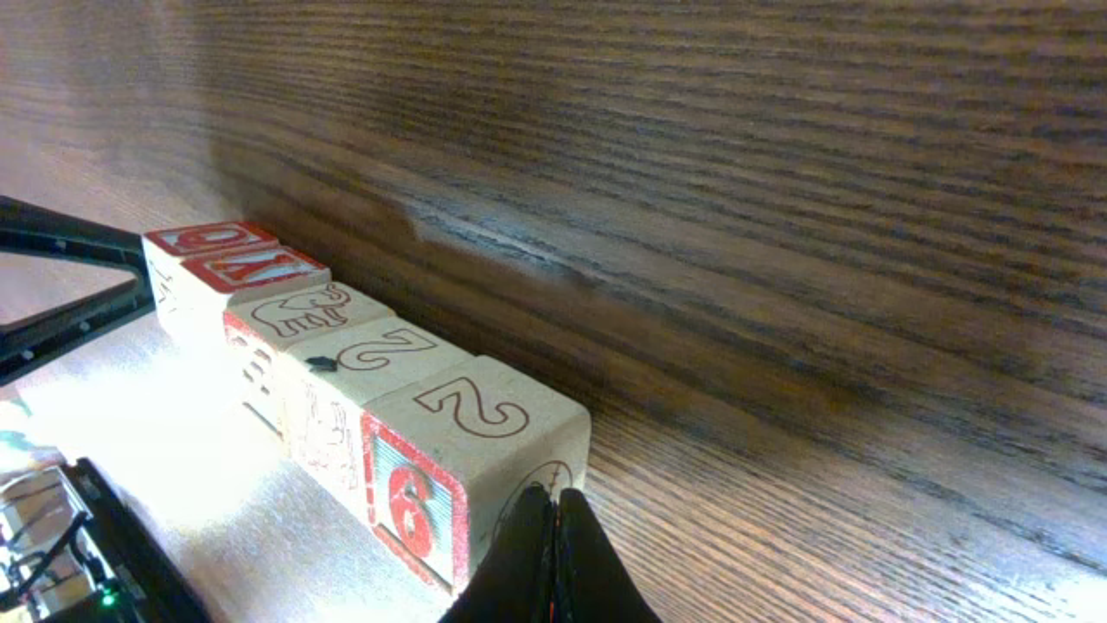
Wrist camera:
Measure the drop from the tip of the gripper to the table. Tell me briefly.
The fingertips are 2.3 centimetres off the table.
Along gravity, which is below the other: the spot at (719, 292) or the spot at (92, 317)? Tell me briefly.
Of the spot at (719, 292) and the spot at (92, 317), the spot at (719, 292) is lower.
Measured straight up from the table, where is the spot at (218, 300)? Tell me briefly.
Measured up from the table, the spot at (218, 300) is at 3.3 centimetres.
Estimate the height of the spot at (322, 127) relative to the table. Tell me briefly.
The spot at (322, 127) is 0.0 centimetres above the table.
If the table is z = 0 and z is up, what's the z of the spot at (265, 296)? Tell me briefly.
Measured up from the table, the spot at (265, 296) is at 2.3 centimetres.
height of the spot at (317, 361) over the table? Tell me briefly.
Relative to the table, the height of the spot at (317, 361) is 3.1 centimetres.
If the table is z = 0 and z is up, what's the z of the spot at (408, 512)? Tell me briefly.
Measured up from the table, the spot at (408, 512) is at 3.7 centimetres.
